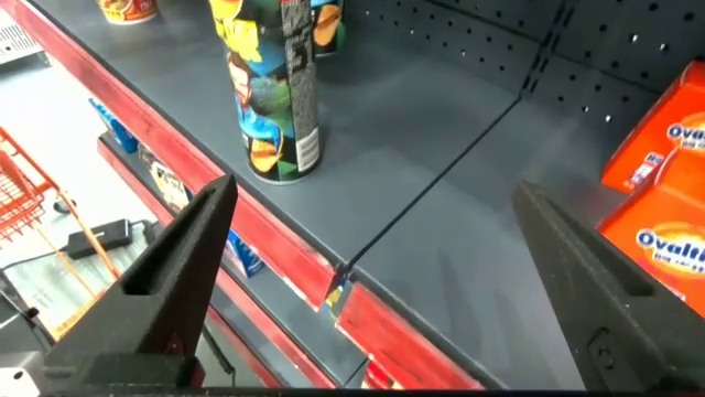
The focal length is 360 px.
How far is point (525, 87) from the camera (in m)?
0.407
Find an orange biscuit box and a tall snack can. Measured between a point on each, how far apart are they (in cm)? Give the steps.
Orange biscuit box: at (669, 128), depth ≈ 28.3 cm
Tall snack can: at (262, 27), depth ≈ 21.0 cm
Difference in the image plane ≈ 30.7 cm
Depth difference = 28.3 - 21.0 = 7.3 cm
Straight-line distance = sqrt(difference in the image plane^2 + depth difference^2) = sqrt(30.7^2 + 7.3^2) = 31.6 cm
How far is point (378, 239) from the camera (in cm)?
28.1
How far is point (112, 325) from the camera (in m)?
0.067
